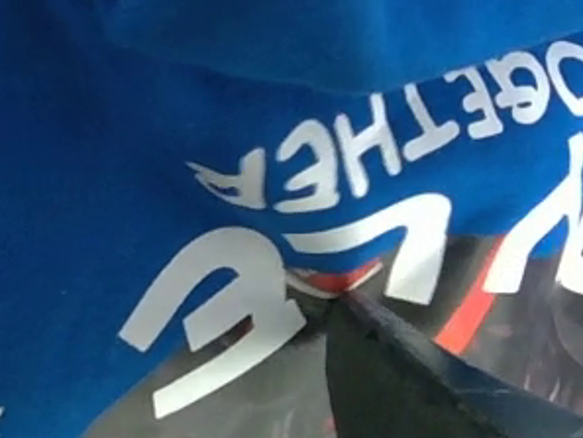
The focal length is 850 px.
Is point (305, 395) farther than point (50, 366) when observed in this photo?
Yes

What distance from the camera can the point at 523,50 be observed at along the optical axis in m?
0.16

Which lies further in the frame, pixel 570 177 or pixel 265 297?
pixel 570 177

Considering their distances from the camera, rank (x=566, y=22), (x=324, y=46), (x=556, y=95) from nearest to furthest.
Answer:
1. (x=324, y=46)
2. (x=566, y=22)
3. (x=556, y=95)

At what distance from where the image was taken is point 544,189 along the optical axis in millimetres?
182

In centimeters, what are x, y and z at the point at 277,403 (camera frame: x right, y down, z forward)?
(-0.3, 3.4, 16.2)

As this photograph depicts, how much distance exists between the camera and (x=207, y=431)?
0.16 meters

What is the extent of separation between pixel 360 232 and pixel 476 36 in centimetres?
3.8

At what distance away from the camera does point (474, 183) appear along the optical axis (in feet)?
0.55

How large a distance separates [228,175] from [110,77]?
26 millimetres

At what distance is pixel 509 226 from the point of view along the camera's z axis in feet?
0.59

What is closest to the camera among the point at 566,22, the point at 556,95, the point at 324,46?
the point at 324,46

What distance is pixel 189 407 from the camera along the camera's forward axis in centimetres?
15.4

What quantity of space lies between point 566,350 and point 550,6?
0.09 meters

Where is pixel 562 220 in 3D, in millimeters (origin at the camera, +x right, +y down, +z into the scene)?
(55, 0, 192)

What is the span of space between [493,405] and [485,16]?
0.07m

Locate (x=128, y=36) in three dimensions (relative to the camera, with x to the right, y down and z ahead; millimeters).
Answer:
(-24, -26, 120)

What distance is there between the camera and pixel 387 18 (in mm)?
128

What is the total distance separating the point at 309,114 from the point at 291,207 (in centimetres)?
1.6

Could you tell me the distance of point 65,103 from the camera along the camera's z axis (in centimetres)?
12.7

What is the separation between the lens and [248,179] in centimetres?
14.1

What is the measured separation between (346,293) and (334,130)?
0.092 ft
